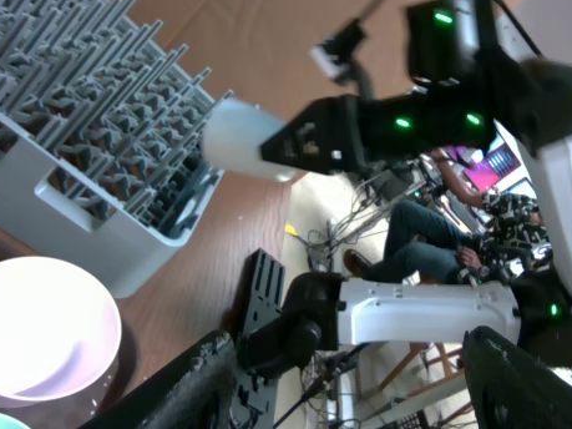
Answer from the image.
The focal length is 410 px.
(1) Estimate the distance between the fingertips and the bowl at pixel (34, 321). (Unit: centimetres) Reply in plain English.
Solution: Straight-line range from the fingertips to the bowl at pixel (34, 321): 37.3 cm.
